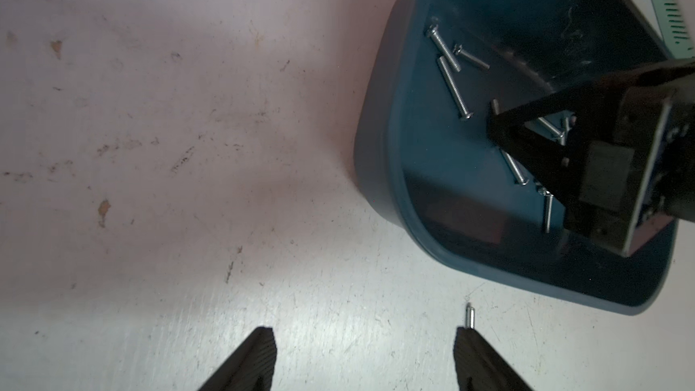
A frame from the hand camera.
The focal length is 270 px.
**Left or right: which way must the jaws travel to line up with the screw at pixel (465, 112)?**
Right.

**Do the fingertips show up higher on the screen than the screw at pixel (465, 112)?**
No.

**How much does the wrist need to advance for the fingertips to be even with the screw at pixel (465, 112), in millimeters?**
126 millimeters.

